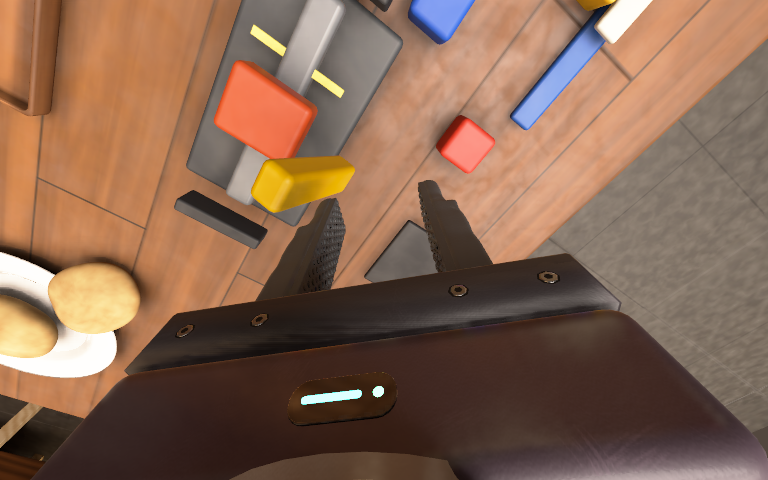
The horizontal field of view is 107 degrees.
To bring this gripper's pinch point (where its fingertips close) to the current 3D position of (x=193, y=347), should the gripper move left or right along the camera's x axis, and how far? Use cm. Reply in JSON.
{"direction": "left", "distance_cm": 4.4}

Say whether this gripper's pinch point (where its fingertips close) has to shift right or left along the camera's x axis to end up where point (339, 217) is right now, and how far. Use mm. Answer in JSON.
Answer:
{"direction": "left", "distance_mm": 26}

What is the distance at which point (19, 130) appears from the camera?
0.333m

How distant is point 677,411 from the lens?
0.039 meters

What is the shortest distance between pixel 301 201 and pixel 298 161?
2.6 centimetres

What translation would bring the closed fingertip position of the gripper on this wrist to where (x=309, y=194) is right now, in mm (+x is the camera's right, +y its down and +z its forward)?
(-48, -10, 10)

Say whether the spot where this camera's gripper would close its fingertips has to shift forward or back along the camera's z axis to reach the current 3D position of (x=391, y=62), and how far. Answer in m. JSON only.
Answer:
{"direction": "forward", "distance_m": 0.094}

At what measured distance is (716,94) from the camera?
39.64 inches

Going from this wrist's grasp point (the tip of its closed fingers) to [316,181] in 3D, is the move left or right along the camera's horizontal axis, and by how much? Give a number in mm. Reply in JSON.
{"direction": "left", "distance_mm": 42}

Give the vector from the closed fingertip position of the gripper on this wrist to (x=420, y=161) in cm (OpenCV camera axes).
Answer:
(4.7, -7.4, 16.4)

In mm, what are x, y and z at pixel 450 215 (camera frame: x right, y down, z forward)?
(29, -11, 127)

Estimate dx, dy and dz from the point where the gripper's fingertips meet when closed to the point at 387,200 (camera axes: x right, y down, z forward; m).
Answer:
(0.007, -0.030, 0.189)

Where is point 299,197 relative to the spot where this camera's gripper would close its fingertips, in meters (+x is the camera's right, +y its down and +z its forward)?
(-0.052, -0.006, -0.001)

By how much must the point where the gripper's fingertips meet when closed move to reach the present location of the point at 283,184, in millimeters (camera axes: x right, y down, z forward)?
(-54, -10, -23)

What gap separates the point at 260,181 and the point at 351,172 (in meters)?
0.091

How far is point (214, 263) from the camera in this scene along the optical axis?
423mm

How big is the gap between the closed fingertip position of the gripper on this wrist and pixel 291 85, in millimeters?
168

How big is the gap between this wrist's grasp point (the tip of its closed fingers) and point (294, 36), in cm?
18.2

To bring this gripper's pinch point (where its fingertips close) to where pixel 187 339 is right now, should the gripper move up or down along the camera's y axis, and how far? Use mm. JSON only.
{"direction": "down", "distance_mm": 46}

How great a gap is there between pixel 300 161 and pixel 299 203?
2.7cm
